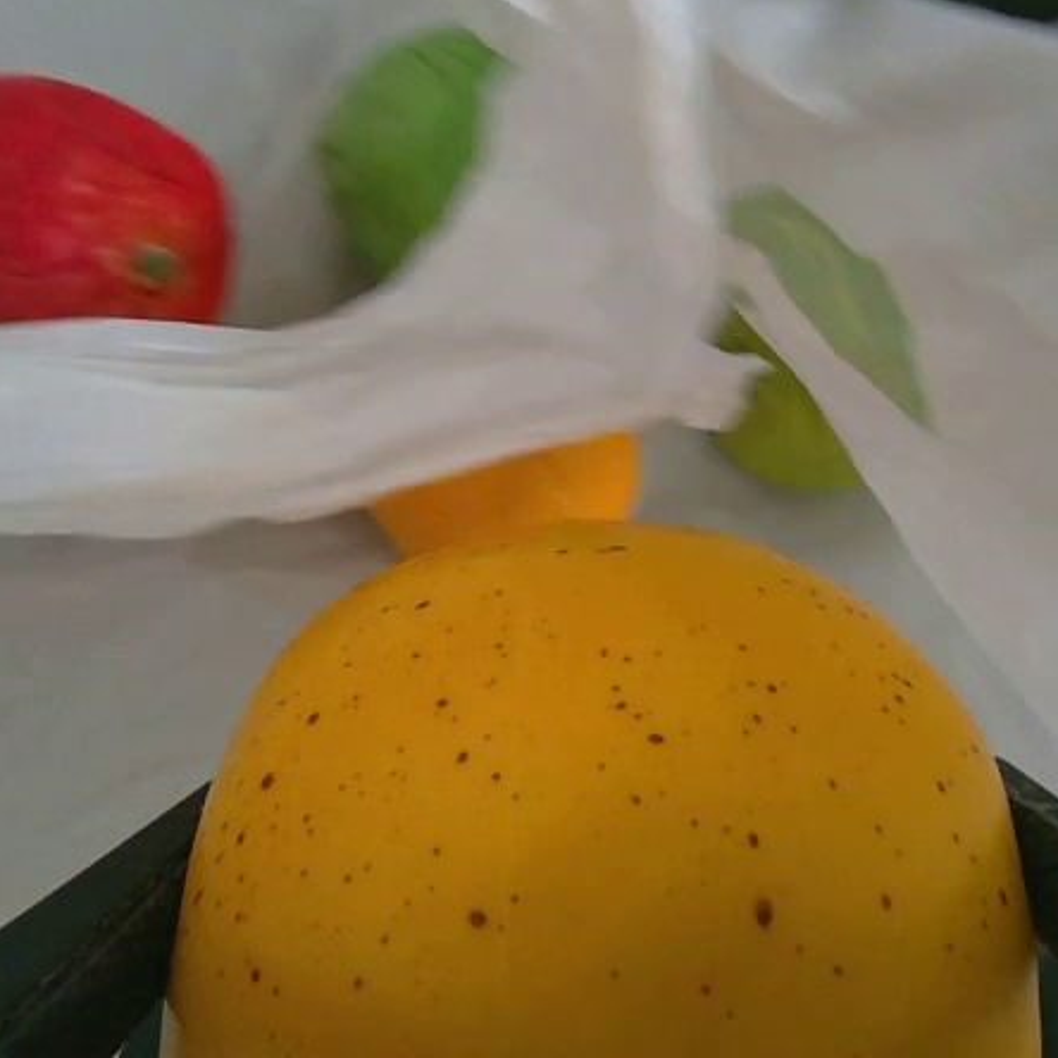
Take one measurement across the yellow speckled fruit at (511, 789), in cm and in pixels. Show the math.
Actual size: about 6.1 cm
Edge pixels: (213, 789), (1002, 789)
Size in the image = 1002 - 213 = 789 px
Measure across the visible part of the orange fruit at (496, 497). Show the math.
Actual size: about 6.0 cm
Edge pixels: (374, 518), (639, 473)
Size in the image = sqrt((639 - 374)^2 + (518 - 473)^2) = 269 px
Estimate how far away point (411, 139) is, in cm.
19.7
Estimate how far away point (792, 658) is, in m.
0.07
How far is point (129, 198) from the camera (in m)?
0.17
